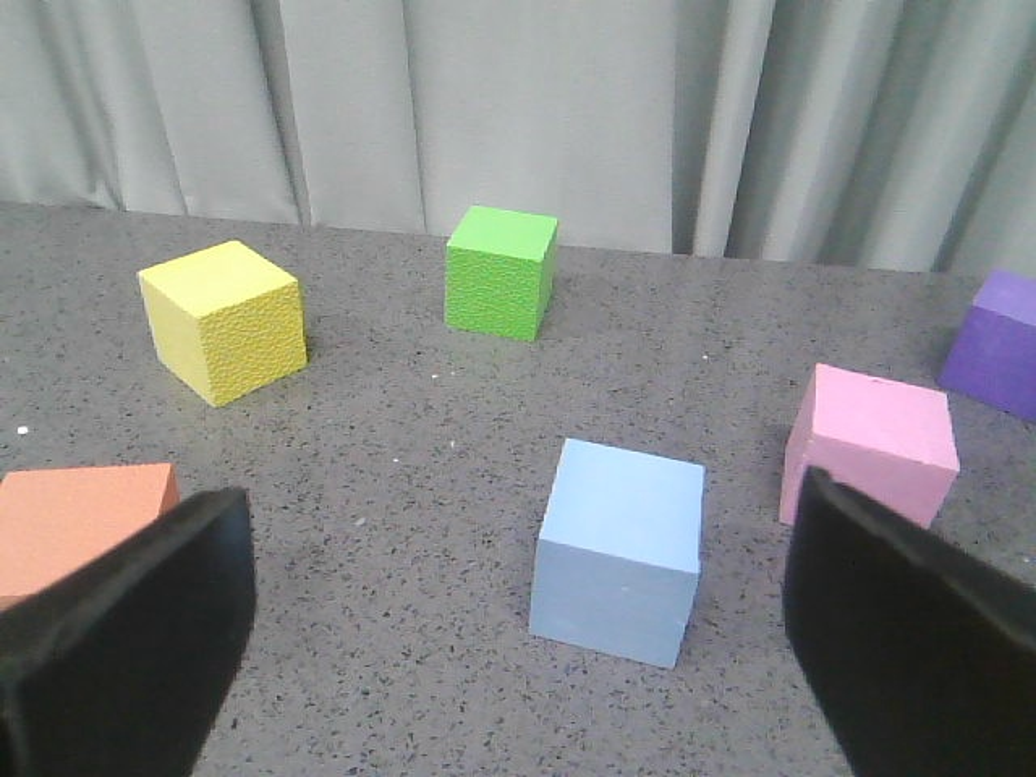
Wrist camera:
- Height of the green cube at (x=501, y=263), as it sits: 0.061 metres.
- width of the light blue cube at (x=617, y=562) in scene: 0.060 metres.
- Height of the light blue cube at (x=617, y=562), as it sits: 0.060 metres.
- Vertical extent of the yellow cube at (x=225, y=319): 0.061 metres.
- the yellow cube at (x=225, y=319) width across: 0.086 metres.
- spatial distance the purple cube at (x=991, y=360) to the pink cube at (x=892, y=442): 0.163 metres.
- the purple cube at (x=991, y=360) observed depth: 0.475 metres.
